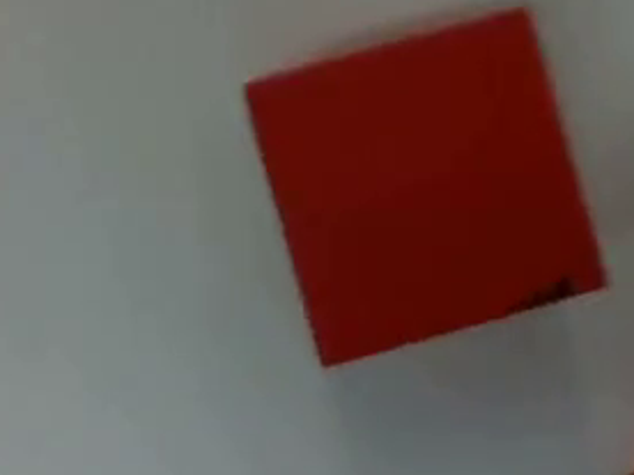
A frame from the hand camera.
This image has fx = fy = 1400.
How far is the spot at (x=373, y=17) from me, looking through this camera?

10.9 inches

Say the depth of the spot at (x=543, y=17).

11.0 inches

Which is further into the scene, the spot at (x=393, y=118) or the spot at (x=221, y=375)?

The spot at (x=221, y=375)

